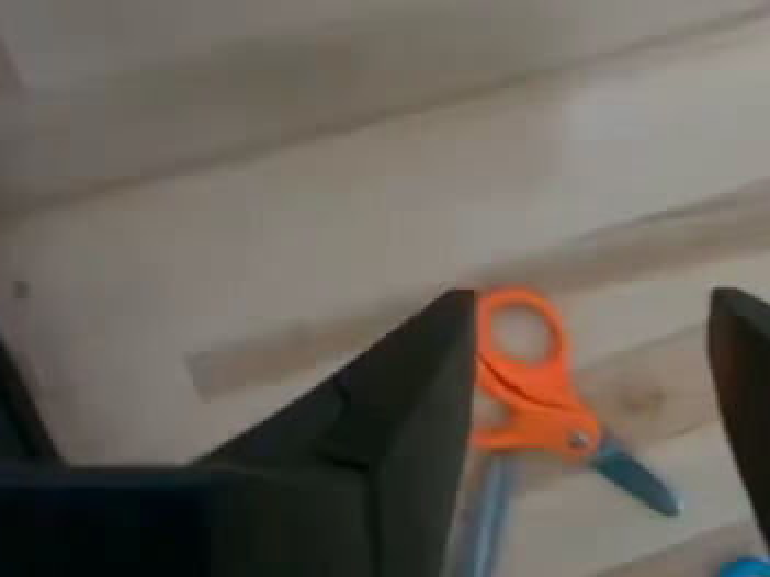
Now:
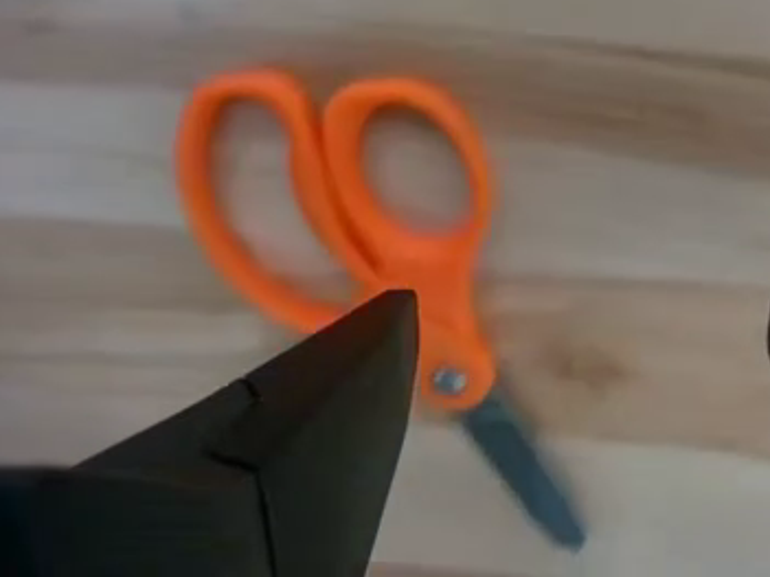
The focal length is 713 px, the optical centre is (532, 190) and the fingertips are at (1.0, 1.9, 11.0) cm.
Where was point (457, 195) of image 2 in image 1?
[547, 338]
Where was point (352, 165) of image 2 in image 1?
[488, 342]
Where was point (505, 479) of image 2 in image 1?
[626, 490]
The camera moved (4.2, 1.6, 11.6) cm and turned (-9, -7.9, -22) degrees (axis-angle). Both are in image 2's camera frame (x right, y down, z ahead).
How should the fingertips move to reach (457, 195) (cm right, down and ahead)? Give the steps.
Match in image 1: (547, 338)
Lens distortion: small
Corrected for the turn = (547, 338) rotated by (9, 7.9, 22) degrees = (608, 241)
Disparity in x = 608 − 457 = 151 px
Pixels from centre = 608 − 532 = 76 px
Depth = (focal length × move right − pixels from centre × move ahead) ÷ disparity = (713 × 4.2 − 76 × 11.6) ÷ 151 = (2994.6 − 881.6) ÷ 151 = 2113 ÷ 151 = 14.0 cm
Right of the camera = (x − centre x) × depth ÷ focal length = (457 − 532) × 14.0 ÷ 713 = -1.5 cm
Down from the camera = (y − centre y) × depth ÷ focal length = (195 − 190) × 14.0 ÷ 713 = 0.1 cm
From the fingertips = (right, down, depth) − fingertips = (-1.5, 0.1, 14.0) − (1.0, 1.9, 11.0) = (-2.5, -1.8, 3.0) cm
Between the fingers? no
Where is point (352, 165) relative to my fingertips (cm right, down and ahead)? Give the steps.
Match in image 1: (488, 342)
Lens distortion: small
Corrected for the turn = (488, 342) rotated by (9, 7.9, 22) degrees = (553, 222)
Disparity in x = 553 − 352 = 201 px
Pixels from centre = 553 − 532 = 21 px
Depth = (focal length × move right − pixels from centre × move ahead) ÷ disparity = (713 × 4.2 − 21 × 11.6) ÷ 201 = (2994.6 − 243.6) ÷ 201 = 2751 ÷ 201 = 13.7 cm
Right of the camera = (x − centre x) × depth ÷ focal length = (352 − 532) × 13.7 ÷ 713 = -3.5 cm
Down from the camera = (y − centre y) × depth ÷ focal length = (165 − 190) × 13.7 ÷ 713 = -0.5 cm
From the fingertips = (right, down, depth) − fingertips = (-3.5, -0.5, 13.7) − (1.0, 1.9, 11.0) = (-4.5, -2.4, 2.7) cm
Between the fingers? no
